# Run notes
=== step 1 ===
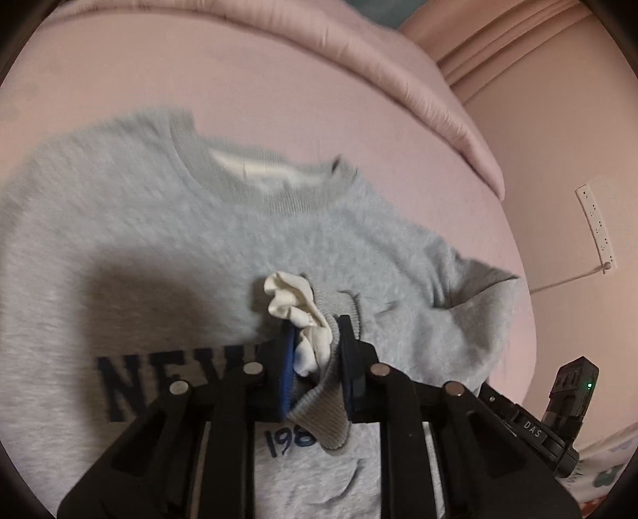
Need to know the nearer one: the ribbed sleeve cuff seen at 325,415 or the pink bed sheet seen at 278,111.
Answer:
The ribbed sleeve cuff.
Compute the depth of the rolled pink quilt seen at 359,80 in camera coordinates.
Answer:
13.9 inches.
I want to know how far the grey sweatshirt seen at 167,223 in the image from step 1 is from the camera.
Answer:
4.5 inches.
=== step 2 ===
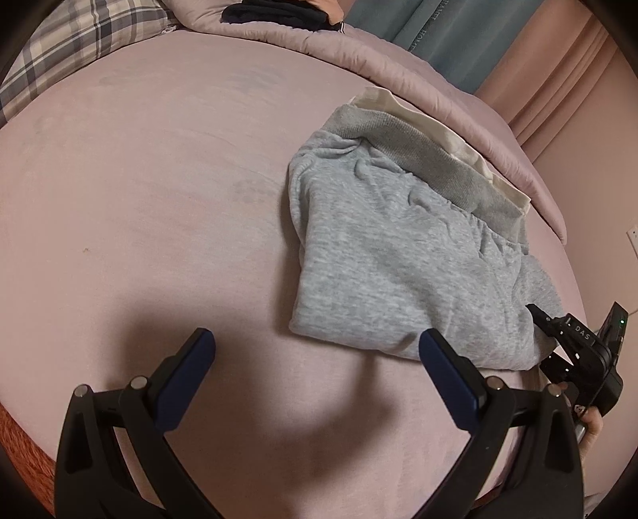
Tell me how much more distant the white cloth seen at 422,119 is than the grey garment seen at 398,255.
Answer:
1.3 inches.
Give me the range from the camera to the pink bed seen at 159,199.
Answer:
5.6 inches.
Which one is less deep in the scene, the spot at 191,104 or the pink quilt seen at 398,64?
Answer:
The spot at 191,104.
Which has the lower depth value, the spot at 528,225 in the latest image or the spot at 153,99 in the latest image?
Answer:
The spot at 153,99 in the latest image.
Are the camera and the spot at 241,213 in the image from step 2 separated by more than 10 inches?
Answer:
No.
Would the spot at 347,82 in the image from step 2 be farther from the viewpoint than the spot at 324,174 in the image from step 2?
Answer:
Yes.
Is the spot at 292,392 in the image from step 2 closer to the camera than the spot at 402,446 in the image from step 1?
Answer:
No.
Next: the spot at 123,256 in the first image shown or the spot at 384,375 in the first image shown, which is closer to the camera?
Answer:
The spot at 384,375 in the first image shown.
